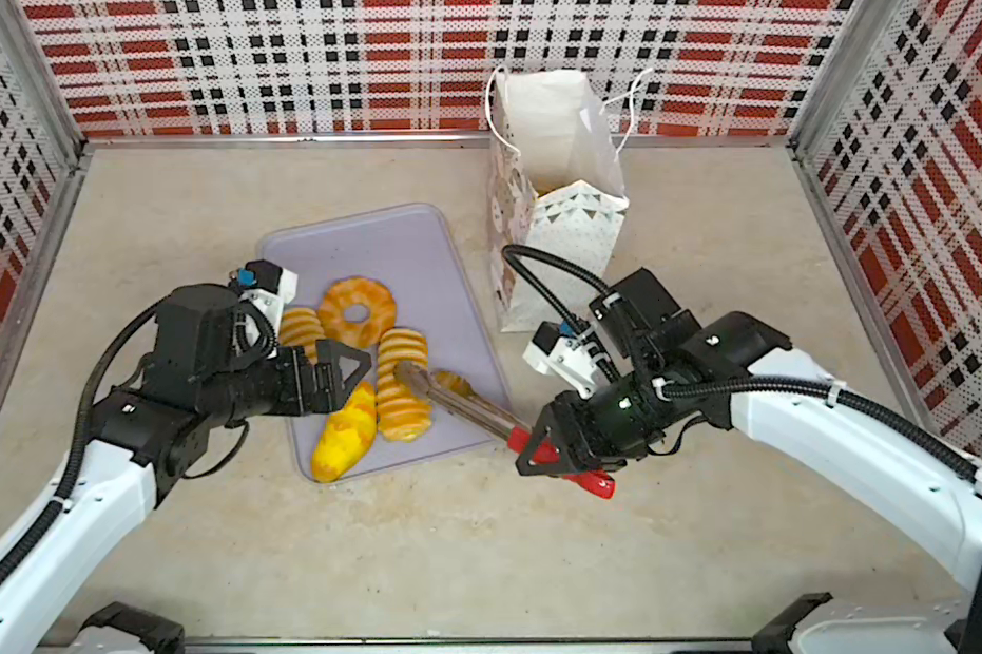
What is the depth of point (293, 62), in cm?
117.7
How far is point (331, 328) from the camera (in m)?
0.987
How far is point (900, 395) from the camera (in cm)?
100.3
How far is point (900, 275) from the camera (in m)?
1.042
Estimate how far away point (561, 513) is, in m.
0.862
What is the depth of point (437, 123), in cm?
128.2
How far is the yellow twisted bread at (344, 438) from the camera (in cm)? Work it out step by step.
Edges: (311, 471), (376, 406)
Real size ≈ 10.3 cm
Size in the image = √((376 - 311)² + (471 - 406)²) = 92 px
Focal length ≈ 770 px
Distance = focal length · real size / size in the image = 770 · 10.3 / 92 = 86.2 cm
